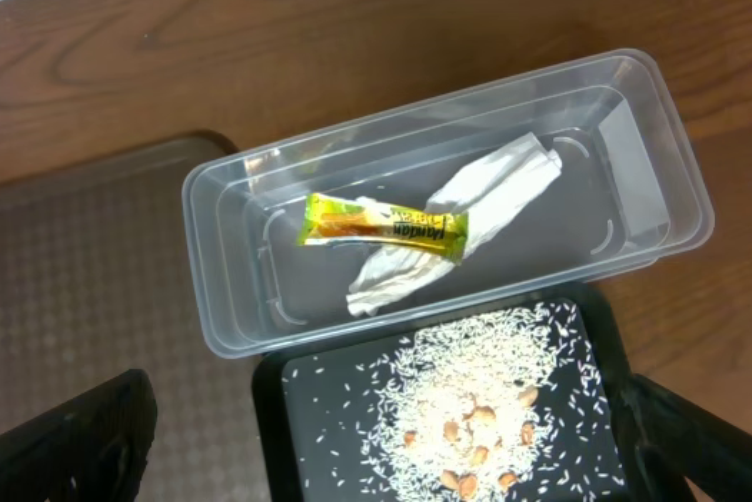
(1) State the lateral offset of the yellow-green sachet wrapper with respect to the gripper tips. (in meters) Leave out the unit. Positive means right.
Solution: -0.009
(2) Looking at this frame, should the TCP go left to align with the white napkin at (498, 185)? Return a boolean.
Solution: False
(3) How far should you strafe to line up with the black tray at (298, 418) (meters)? Leave out the unit. Positive means right.
Solution: -0.066
(4) Does the TCP fall short of the black tray after 0.11 metres along its heading? Return a boolean.
Solution: True
(5) How deep is the white napkin at (498, 185) relative to the fingertips, in the gripper's pointing direction (meters)? Leave out the unit.
Solution: 0.279
(6) What is the vertical displacement of the black tray from the gripper axis in the tool frame (meters)? Leave out the unit. Use signs: + is up.
Solution: -0.216
